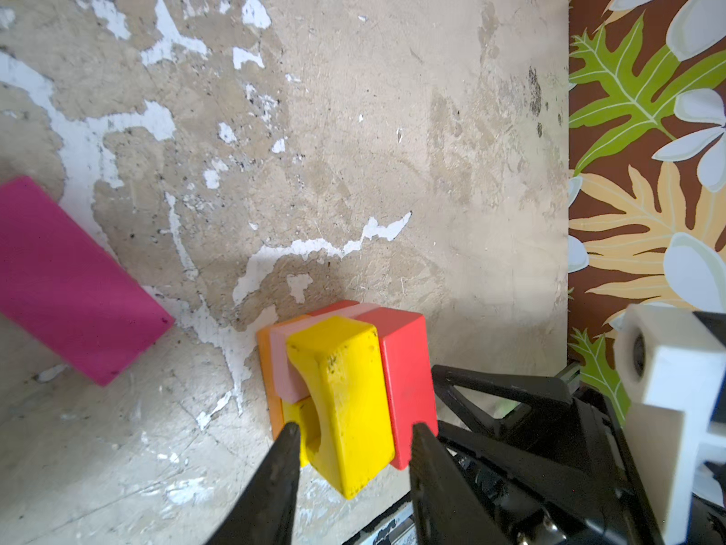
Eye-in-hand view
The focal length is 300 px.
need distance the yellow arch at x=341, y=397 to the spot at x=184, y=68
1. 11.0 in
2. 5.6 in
2
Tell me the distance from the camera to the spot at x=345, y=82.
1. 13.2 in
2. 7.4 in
2
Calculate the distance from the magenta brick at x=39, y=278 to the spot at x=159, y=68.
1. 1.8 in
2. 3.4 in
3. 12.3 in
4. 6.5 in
2
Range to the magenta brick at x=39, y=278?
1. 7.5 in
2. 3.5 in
2
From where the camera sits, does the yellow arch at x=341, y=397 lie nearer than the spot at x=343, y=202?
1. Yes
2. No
1
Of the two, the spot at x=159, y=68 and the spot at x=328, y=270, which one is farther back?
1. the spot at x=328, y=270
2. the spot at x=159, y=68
1
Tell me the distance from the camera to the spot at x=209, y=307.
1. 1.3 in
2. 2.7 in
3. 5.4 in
3
